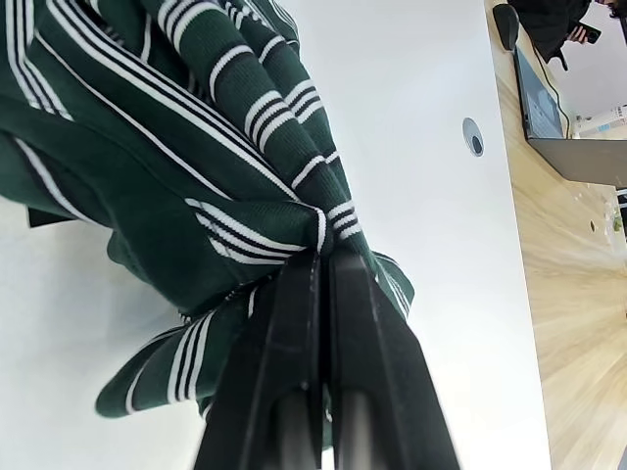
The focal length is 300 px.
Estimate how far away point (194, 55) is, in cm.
9.3
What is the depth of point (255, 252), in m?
0.09
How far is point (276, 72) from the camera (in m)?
0.11
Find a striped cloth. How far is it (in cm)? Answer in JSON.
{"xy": [164, 122], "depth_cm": 9.7}
